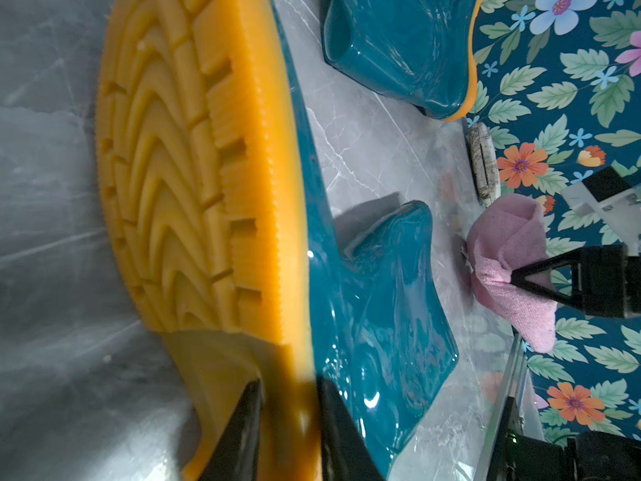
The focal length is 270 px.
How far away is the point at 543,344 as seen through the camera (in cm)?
36.0

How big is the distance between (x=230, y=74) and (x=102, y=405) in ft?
0.363

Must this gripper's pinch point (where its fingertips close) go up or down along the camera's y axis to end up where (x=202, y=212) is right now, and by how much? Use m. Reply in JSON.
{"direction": "up", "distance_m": 0.057}

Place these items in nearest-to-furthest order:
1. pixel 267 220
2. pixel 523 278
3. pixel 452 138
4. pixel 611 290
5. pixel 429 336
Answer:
pixel 267 220
pixel 429 336
pixel 611 290
pixel 523 278
pixel 452 138

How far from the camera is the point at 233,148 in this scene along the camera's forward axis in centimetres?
5.9

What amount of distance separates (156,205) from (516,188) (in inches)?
28.38

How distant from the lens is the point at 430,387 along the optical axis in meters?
0.225

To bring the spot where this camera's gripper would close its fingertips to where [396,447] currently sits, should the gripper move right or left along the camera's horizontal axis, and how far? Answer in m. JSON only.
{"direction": "right", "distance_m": 0.055}

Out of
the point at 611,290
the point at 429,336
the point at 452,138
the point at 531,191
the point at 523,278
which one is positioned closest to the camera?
the point at 429,336

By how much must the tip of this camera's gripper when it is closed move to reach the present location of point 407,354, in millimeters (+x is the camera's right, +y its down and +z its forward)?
(71, 27, 107)

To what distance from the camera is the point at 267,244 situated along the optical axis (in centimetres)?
6.0

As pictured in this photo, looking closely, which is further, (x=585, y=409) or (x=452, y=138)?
(x=585, y=409)

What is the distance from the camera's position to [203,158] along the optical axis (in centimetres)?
6.3

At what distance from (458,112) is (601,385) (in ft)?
1.983

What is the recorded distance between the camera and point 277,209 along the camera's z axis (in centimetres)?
6.0

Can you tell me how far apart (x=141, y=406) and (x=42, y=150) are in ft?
0.310

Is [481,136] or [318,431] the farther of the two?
[481,136]

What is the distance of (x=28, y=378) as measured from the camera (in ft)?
0.249

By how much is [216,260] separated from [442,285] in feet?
1.042

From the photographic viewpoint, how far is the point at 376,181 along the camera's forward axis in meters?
0.250

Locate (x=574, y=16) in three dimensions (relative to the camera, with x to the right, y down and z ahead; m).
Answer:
(0.443, -0.368, 0.515)

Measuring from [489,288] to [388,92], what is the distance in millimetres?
264

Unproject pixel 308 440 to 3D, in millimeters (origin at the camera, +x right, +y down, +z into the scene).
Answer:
(-4, 54, 77)

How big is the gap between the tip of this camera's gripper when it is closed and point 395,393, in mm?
107

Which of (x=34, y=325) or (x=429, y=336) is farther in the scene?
(x=429, y=336)

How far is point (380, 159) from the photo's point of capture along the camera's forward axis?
26.1cm

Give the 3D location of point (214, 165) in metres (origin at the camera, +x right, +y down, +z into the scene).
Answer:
(-0.026, -0.017, 0.062)
